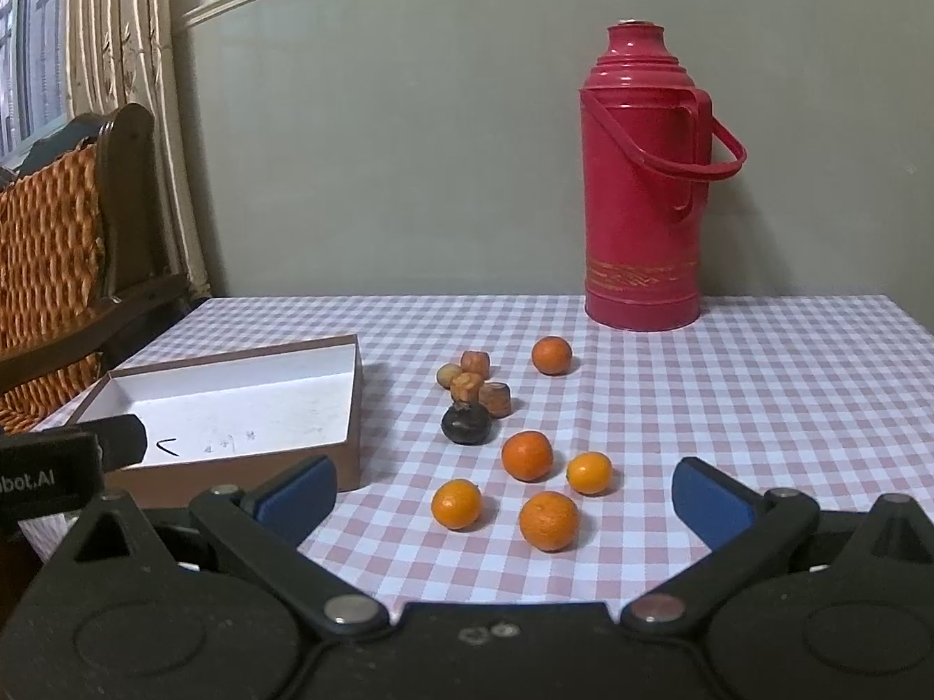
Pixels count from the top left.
Query: check: width of the orange at (547,517) < 0.9 inches?
Result: no
Query: How far is the dark fruit at (467,423) from where the picture was taken? [inches] A rough figure will do. Write numbers in words.
Result: seventeen inches
